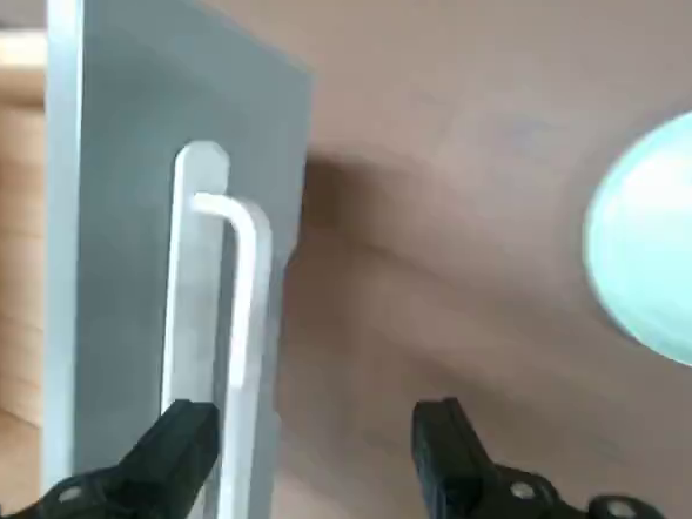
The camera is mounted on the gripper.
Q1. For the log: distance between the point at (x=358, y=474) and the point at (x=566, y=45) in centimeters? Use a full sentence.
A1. The segment joining the point at (x=358, y=474) and the point at (x=566, y=45) has a length of 42.8 centimeters.

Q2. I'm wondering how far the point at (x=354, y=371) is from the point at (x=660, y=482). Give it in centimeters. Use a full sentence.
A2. A string stretched from the point at (x=660, y=482) to the point at (x=354, y=371) would measure 26.4 centimeters.

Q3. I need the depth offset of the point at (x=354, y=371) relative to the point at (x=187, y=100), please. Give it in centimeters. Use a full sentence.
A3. From the viewpoint, the point at (x=354, y=371) is farther than the point at (x=187, y=100) by approximately 27.0 centimeters.

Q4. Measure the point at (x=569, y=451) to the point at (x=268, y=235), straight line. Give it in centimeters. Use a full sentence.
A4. The straight-line distance between the point at (x=569, y=451) and the point at (x=268, y=235) is 33.4 centimeters.

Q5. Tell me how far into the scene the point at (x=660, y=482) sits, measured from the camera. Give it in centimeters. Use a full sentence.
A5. Looking through the camera, the point at (x=660, y=482) is about 34.6 centimeters away.

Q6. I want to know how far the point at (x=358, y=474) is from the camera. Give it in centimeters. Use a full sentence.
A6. The camera is separated from the point at (x=358, y=474) by 45.6 centimeters.

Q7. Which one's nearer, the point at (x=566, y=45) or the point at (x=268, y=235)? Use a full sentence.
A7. Of the point at (x=566, y=45) and the point at (x=268, y=235), the shallower in depth is the point at (x=268, y=235).

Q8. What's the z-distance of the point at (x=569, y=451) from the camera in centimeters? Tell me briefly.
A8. The point at (x=569, y=451) sits 37.1 centimeters from the camera.

